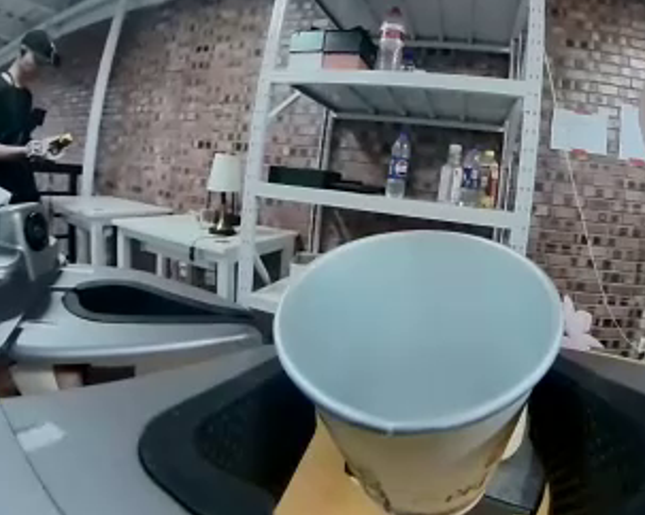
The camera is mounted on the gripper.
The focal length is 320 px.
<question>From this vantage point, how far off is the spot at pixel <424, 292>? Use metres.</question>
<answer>0.102</answer>
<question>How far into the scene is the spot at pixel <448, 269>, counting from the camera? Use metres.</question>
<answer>0.098</answer>
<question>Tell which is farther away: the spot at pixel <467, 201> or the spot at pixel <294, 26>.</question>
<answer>spot at pixel <294, 26></answer>
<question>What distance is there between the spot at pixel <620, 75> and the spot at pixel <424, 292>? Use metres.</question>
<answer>1.849</answer>
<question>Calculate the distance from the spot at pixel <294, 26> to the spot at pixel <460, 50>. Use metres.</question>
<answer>1.028</answer>
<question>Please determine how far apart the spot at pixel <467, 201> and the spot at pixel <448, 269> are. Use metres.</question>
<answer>1.078</answer>
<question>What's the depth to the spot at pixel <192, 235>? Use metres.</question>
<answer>1.572</answer>
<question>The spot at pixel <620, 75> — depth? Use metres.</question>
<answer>0.950</answer>
